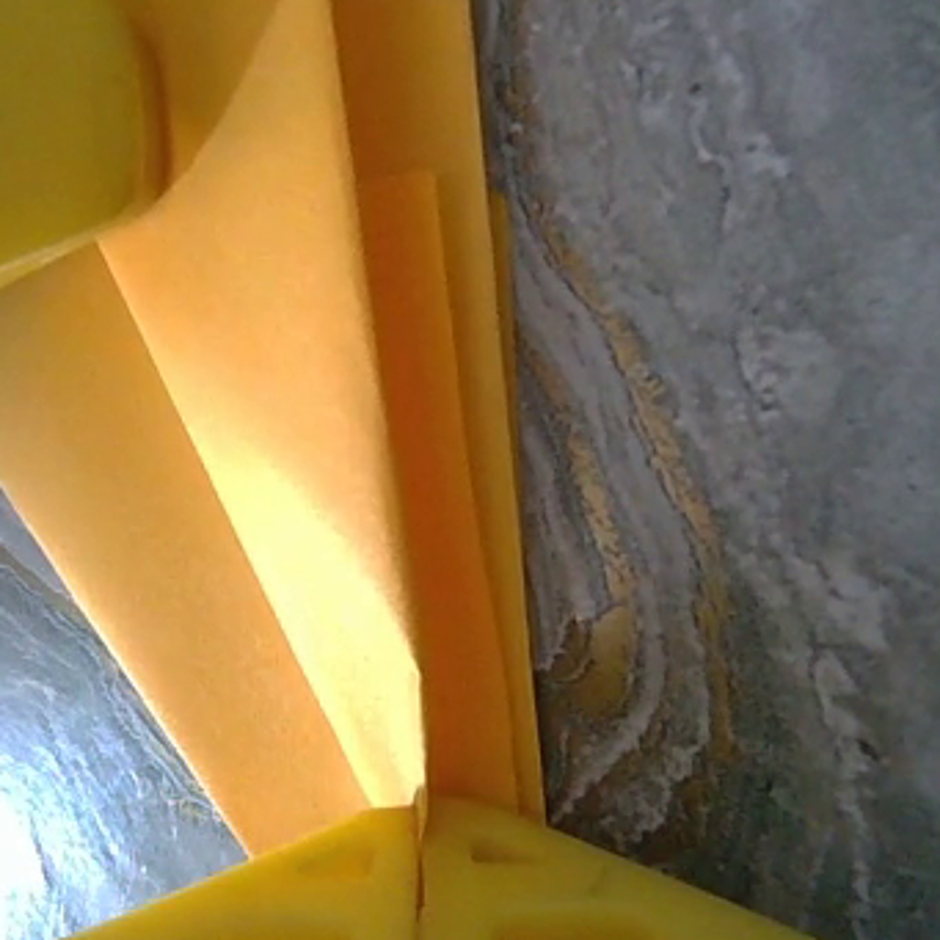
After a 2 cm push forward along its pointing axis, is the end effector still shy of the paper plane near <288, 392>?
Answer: No.
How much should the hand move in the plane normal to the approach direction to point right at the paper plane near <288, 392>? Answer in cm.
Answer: left by 1.1, up by 4.0
